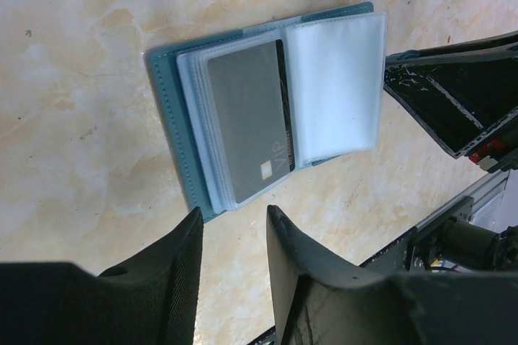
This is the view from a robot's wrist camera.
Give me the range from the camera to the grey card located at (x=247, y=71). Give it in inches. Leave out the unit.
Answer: 7
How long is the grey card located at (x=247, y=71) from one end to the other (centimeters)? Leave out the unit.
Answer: 9
